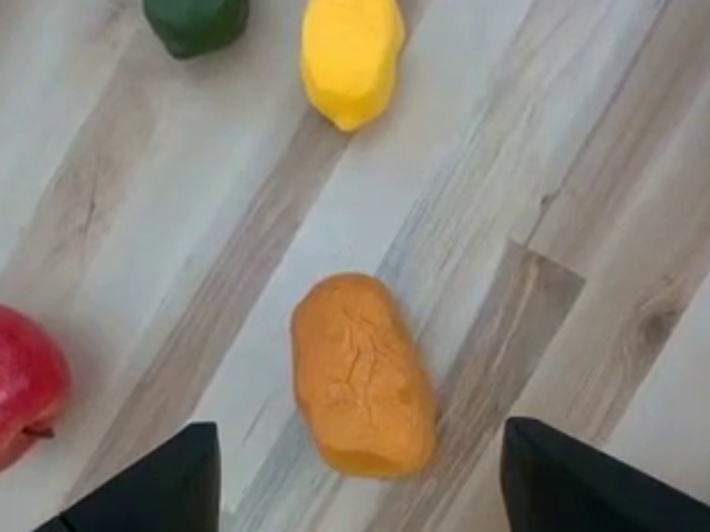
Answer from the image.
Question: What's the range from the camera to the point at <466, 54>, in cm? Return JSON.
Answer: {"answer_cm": 38.1}

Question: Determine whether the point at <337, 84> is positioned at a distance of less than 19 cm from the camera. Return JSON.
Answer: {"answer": false}

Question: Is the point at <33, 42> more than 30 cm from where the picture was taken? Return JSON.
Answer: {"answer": true}

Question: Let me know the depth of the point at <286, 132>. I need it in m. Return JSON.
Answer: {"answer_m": 0.384}

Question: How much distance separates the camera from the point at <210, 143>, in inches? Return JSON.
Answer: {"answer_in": 15.2}

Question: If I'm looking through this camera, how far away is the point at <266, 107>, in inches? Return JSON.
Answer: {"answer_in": 15.2}

